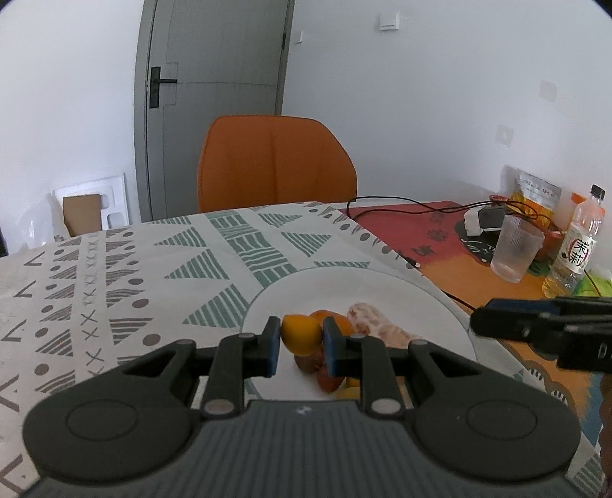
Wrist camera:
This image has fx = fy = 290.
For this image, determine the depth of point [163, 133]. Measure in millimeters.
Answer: Somewhere near 1340 mm.
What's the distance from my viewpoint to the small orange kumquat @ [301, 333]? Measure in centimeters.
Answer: Close to 13.3 cm.
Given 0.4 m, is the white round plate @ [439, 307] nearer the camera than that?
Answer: yes
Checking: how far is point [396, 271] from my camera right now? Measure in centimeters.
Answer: About 37.7 cm from the camera.
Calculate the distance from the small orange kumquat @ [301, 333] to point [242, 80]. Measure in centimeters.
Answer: About 170.5 cm apart.
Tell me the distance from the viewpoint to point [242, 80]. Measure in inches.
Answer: About 55.7 in.
